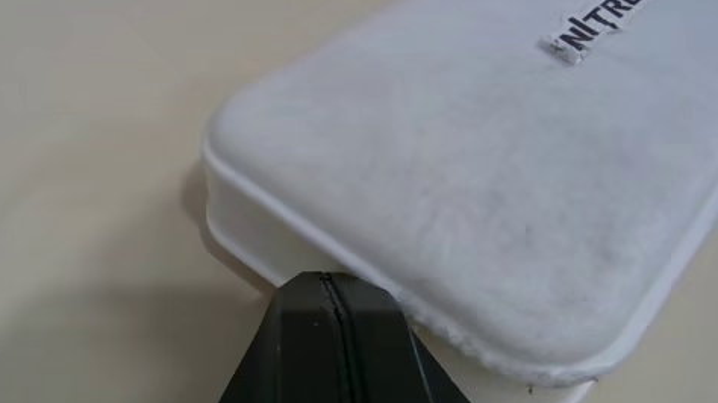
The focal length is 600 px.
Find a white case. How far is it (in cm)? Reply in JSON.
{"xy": [530, 196], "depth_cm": 9.7}
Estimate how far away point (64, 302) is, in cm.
12.2
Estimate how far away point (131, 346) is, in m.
0.116
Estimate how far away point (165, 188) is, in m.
0.139
